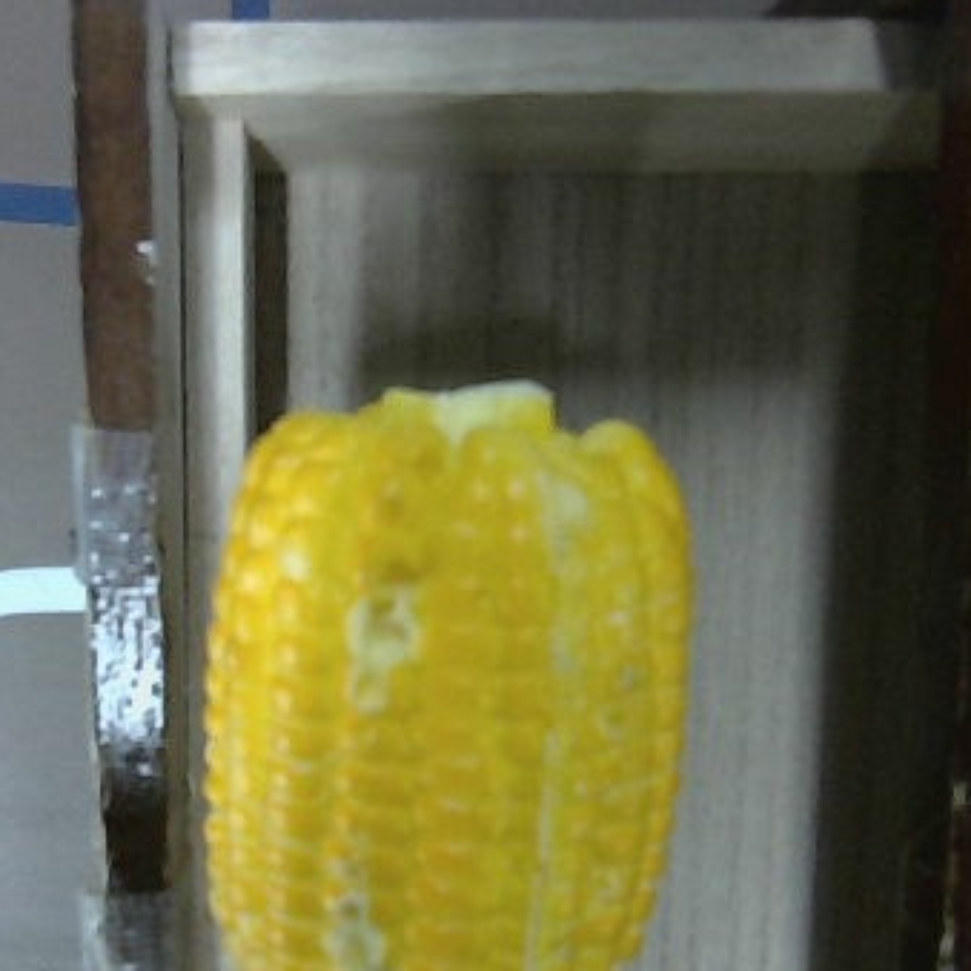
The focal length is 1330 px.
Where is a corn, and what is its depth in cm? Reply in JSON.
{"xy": [448, 628], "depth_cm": 11.8}
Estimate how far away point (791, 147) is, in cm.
20.9
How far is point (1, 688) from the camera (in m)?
0.362
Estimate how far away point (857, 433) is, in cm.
23.6
